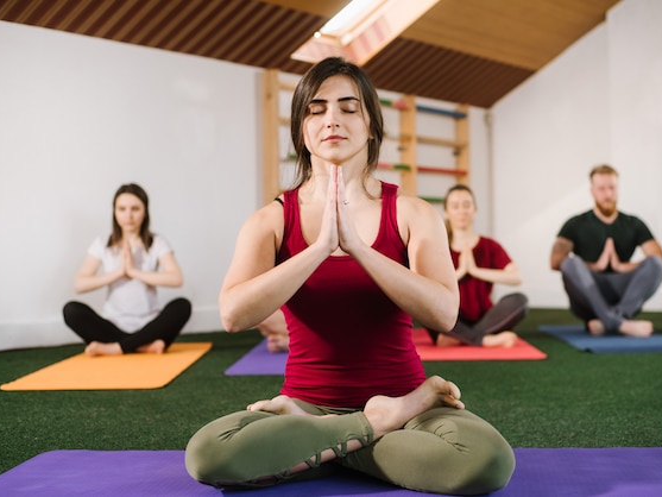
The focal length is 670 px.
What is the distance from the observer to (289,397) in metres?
1.46

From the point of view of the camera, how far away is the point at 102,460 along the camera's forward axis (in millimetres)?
1586

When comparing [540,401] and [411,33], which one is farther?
[411,33]

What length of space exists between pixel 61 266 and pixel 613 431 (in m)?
3.33

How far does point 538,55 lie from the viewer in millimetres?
6369

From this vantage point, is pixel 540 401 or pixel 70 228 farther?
pixel 70 228

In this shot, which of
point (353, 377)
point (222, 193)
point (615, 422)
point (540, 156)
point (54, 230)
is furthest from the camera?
point (540, 156)

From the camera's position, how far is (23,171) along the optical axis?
3.93 m

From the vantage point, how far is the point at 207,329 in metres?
4.78

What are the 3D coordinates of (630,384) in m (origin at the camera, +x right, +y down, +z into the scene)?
(1.15, 0.52, 2.55)

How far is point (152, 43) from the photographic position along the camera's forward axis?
4.44 m

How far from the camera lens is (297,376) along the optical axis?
4.90 feet

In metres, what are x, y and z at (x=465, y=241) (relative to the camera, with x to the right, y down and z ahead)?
(0.72, -0.03, 3.55)

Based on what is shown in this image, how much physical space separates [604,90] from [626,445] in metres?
5.09

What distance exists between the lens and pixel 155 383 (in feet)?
8.78

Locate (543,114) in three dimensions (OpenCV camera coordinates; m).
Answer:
(2.11, -1.33, 6.58)

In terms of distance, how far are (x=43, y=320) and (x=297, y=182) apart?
3.01 meters

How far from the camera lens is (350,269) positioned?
1.44 meters

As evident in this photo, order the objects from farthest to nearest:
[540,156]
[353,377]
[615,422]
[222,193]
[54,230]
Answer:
[540,156] > [222,193] > [54,230] > [615,422] > [353,377]

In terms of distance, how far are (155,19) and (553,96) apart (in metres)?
3.99

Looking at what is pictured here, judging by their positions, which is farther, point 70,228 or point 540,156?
point 540,156

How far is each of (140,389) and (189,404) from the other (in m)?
0.39

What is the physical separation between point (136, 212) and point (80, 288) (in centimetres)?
51
